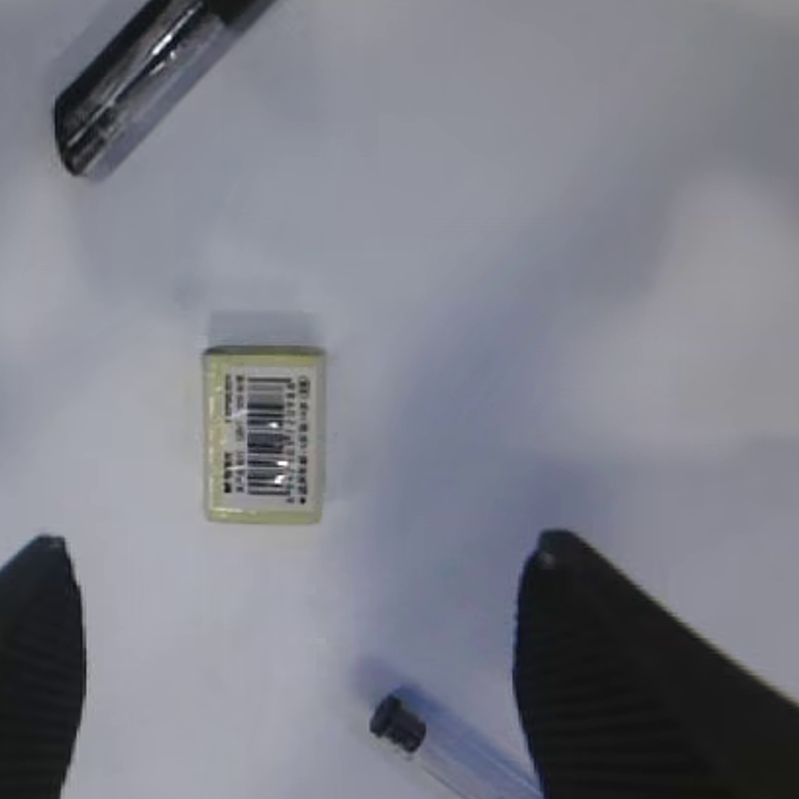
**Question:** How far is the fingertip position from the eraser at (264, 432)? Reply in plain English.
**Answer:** Roughly 5.4 centimeters.

